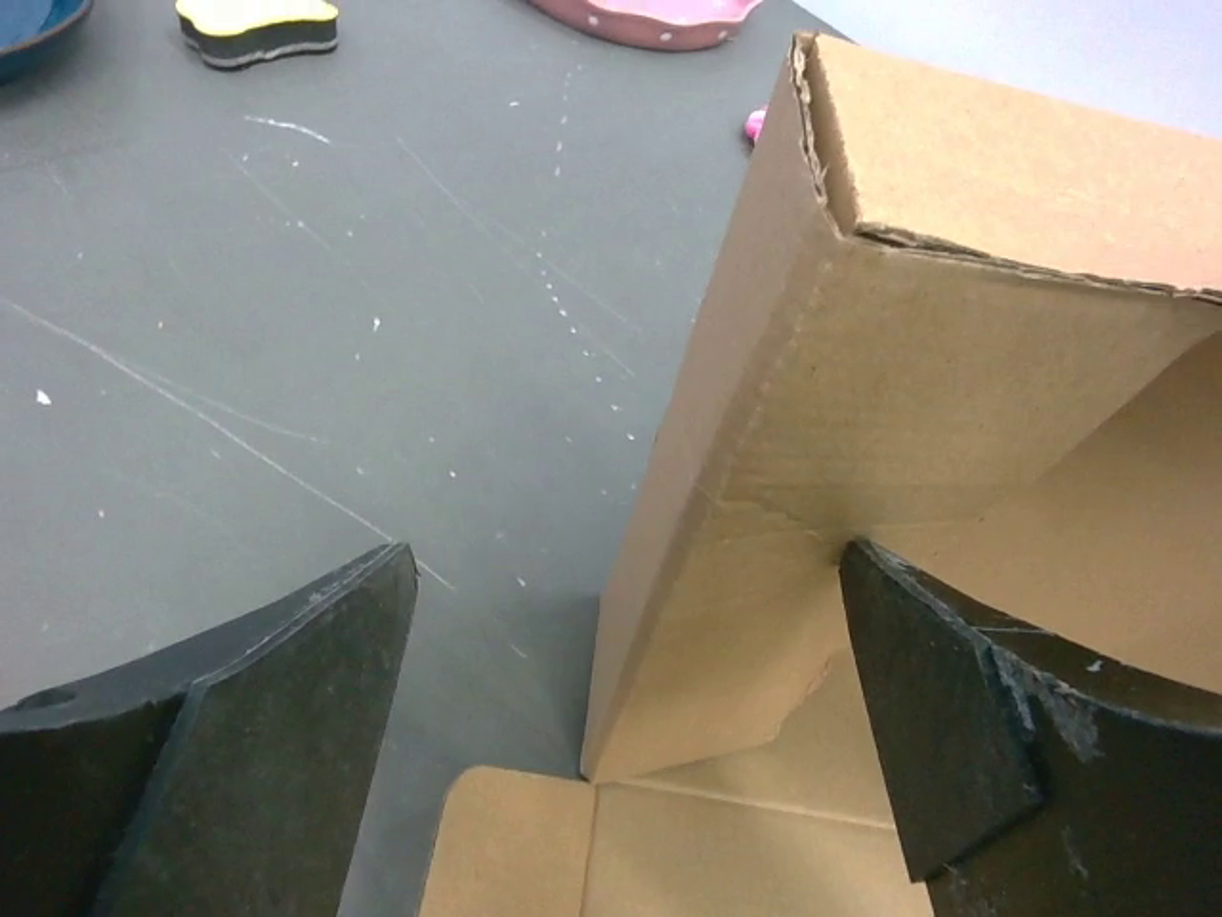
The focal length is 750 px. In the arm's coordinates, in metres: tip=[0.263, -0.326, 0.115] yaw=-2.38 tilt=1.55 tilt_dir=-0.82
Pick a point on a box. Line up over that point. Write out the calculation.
Box: pixel (951, 362)
Where the gripper would land: (625, 555)
Error right in the image ≈ 0.028 m
Error up in the image ≈ -0.006 m, ignoring height (the point only appears above the landing spot because of the viewpoint)
Image right, in the arm's axes = (cos(yaw), sin(yaw)) = (cos(-2.38), sin(-2.38)) = (-0.724, -0.690)
Image up, in the arm's axes = (-sin(yaw), cos(yaw)) = (0.690, -0.724)
Move = error right × image right + error up × image up = 0.028 × (-0.724, -0.690) + (-0.006) × (0.690, -0.724) = (-0.024, -0.015) m
New position = tip + move = (0.263, -0.326) + (-0.024, -0.015) = (0.239, -0.341) m
Length of the move = √((-0.024)² + (-0.015)²) = 0.028 m
Lined up already (within 0.02 m)? 0.028 ≥ 0.02, so no
